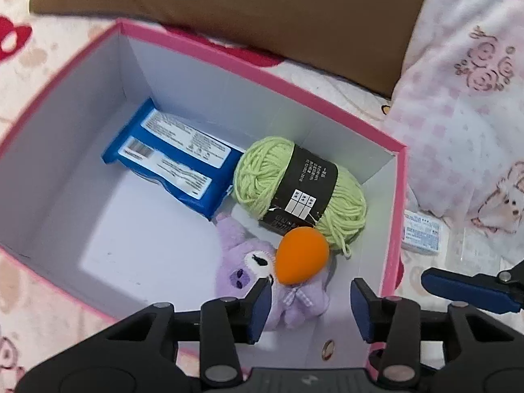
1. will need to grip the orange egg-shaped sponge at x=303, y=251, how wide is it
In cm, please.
4.2
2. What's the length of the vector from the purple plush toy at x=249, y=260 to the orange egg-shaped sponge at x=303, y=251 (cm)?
4.4
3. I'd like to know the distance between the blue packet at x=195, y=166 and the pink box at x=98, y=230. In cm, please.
10.8
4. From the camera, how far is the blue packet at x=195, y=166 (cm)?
25.9
